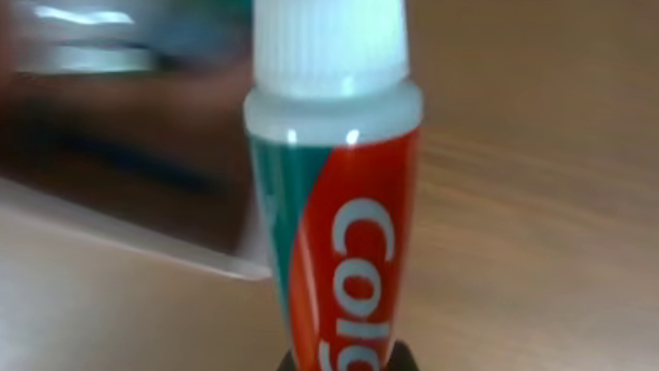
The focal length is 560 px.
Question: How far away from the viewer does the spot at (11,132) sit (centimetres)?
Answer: 34.4 cm

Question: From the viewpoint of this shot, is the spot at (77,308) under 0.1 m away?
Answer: No

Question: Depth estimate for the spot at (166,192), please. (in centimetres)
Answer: 32.7 cm

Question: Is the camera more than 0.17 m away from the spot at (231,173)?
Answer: Yes

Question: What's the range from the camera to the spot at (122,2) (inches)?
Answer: 12.9 in

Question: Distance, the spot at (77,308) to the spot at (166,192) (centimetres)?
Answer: 9.3 cm

